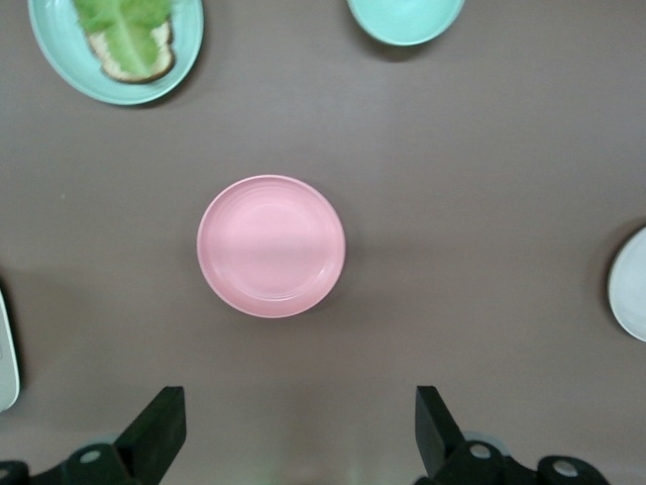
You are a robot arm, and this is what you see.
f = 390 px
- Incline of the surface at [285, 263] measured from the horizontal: 1°
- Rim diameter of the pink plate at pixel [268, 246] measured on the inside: 18.7 cm
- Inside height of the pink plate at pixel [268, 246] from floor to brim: 2.0 cm
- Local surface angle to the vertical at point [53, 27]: 66°
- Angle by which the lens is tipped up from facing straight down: 13°
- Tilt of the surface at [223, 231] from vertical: 68°
